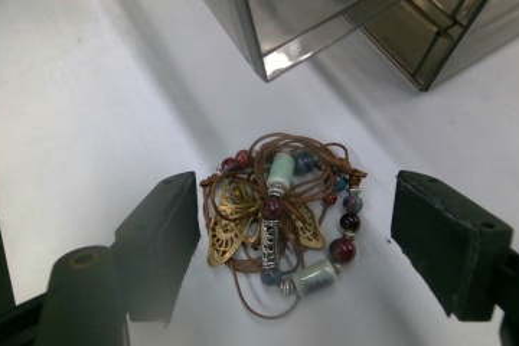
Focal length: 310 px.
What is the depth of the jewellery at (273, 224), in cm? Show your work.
Real size ≈ 6.3 cm
Edge pixels: (224, 263), (350, 165)
Size in the image = √((350 − 224)² + (263 − 165)²) = 160 px
Distance = focal length × real size / size in the image = 310 × 6.3 / 160 = 12.2 cm
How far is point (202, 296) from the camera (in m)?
0.13
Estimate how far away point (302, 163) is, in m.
0.13
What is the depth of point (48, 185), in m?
0.15
